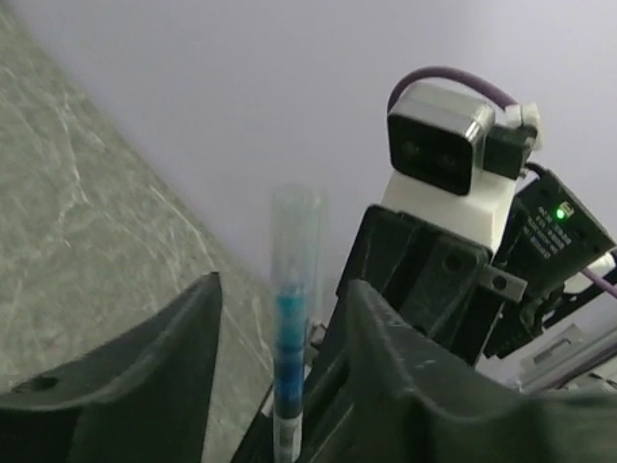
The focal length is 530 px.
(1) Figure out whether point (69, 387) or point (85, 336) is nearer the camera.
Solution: point (69, 387)
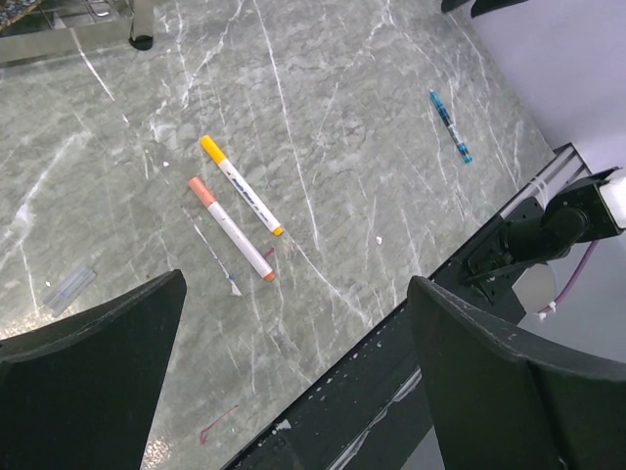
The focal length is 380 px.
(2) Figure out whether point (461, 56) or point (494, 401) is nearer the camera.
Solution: point (494, 401)
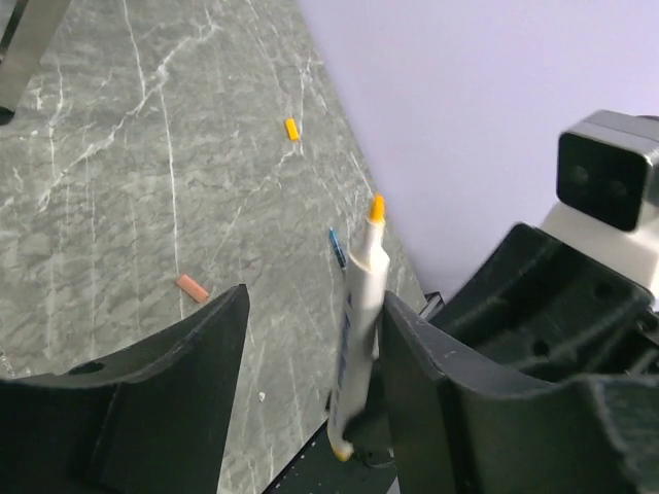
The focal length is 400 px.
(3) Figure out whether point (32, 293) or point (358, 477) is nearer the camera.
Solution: point (32, 293)
